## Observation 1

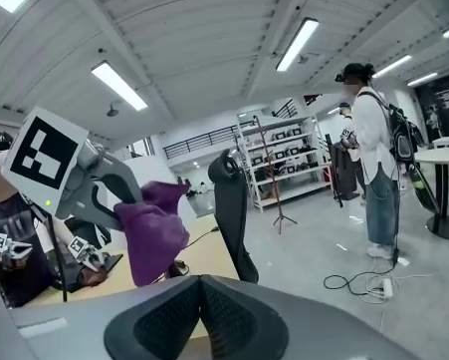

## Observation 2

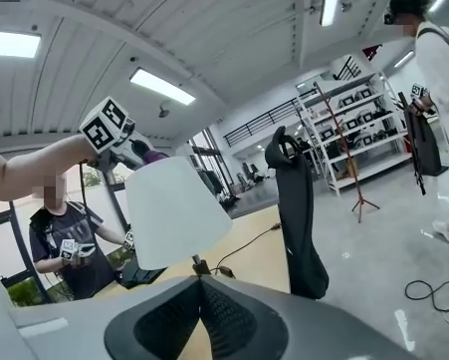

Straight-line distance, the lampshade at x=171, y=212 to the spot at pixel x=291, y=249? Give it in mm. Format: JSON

{"estimate_mm": 557}

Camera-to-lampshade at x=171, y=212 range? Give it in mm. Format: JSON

{"estimate_mm": 211}

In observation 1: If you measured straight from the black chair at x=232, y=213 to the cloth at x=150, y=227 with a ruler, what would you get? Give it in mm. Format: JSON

{"estimate_mm": 485}

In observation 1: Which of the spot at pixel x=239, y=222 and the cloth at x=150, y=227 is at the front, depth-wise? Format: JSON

{"estimate": "cloth at x=150, y=227"}

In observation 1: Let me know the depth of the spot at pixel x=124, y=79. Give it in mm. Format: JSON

{"estimate_mm": 1706}

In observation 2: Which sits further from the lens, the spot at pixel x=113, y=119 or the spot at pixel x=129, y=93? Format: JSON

{"estimate": "spot at pixel x=129, y=93"}

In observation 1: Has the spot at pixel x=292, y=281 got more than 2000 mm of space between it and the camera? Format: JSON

{"estimate": false}

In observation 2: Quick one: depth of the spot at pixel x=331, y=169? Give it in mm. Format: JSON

{"estimate_mm": 2547}

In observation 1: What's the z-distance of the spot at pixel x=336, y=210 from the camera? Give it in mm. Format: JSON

{"estimate_mm": 2219}

